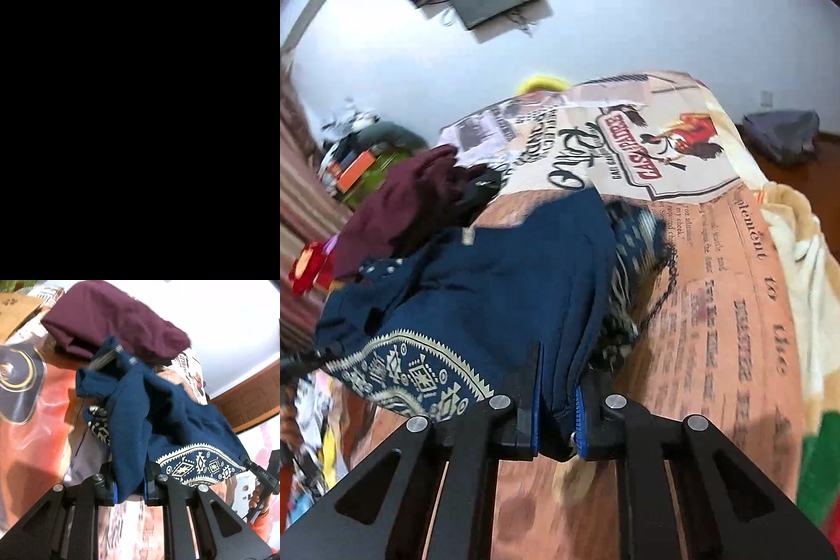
The printed blanket at (23,431) from the maroon garment at (113,316), distance?
Straight line: 21.0 centimeters.
How far off is the maroon garment at (113,316) from whoever took this picture?
15.5 centimeters, roughly.
Would you say the spot at pixel (122,403) lies more than 20 centimeters from where the camera is?
Nope.
Guess how far the printed blanket at (23,431) is from the lens.
Somewhere near 12.0 centimeters.
Camera-to-spot at pixel (48,324) range?
Somewhere near 9.9 centimeters.
Camera-to-spot at pixel (122,439) range?
Roughly 8.4 centimeters from the viewpoint.
Which one is more distant from the lens: the spot at pixel (58,449) or the spot at pixel (153,325)?
The spot at pixel (153,325), it's more distant.
distance from camera to the spot at pixel (113,528)?
12.9 centimeters from the camera.
